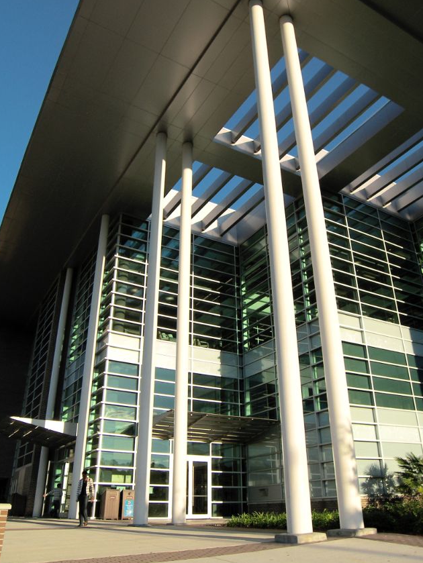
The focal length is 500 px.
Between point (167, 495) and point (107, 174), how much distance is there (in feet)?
45.0

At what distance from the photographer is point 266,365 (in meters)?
23.5

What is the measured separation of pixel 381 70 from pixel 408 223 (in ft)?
36.2

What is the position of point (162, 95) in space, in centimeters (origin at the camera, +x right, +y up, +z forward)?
(-178, 672, 1794)

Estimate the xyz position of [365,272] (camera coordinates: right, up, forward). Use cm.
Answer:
(716, 41, 2334)

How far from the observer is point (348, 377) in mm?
19941

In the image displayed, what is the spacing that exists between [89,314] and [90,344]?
383cm

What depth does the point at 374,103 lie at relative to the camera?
1869cm

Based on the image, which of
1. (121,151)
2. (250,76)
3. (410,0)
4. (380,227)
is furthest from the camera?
(380,227)

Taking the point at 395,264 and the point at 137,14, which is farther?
the point at 395,264

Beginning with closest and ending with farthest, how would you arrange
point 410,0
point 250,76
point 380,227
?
point 410,0, point 250,76, point 380,227

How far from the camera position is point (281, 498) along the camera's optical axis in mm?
20555

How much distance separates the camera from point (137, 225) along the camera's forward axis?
1006 inches

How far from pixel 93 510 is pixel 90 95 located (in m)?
15.4

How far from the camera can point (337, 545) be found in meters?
8.77

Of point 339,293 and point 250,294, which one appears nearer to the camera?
point 339,293

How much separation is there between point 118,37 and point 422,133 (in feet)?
40.8

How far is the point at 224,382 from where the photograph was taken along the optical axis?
2431 cm

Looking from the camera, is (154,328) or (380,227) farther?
(380,227)

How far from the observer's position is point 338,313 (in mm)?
21295

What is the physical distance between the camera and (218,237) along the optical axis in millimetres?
27484

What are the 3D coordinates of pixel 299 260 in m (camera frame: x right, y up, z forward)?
(4.07, 0.97, 23.31)

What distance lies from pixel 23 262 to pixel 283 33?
67.4 ft
